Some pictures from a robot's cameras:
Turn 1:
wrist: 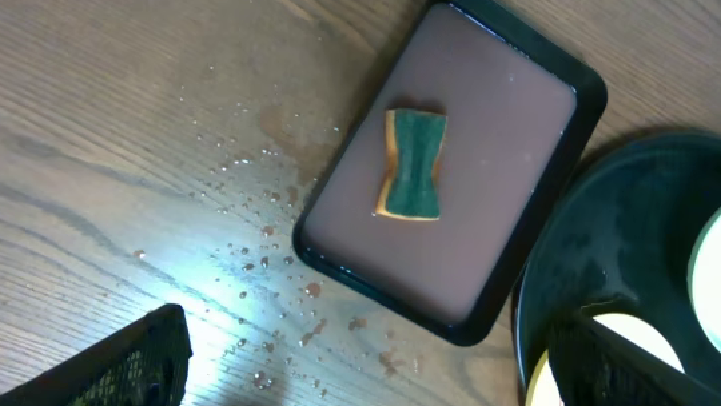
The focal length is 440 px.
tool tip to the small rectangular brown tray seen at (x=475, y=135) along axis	0.308m
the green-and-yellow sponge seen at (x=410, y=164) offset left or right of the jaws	0.034m right
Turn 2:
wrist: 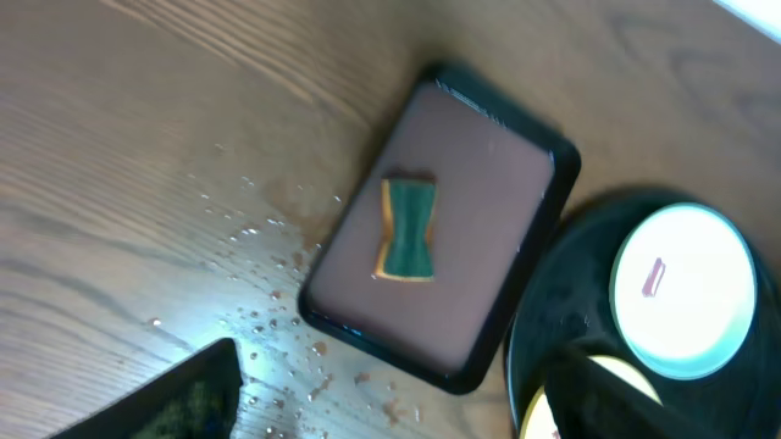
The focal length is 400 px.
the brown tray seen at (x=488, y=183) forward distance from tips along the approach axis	0.315m
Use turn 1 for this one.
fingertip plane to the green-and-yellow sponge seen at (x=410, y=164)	0.264m
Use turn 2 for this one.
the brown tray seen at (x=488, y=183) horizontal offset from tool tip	0.099m right
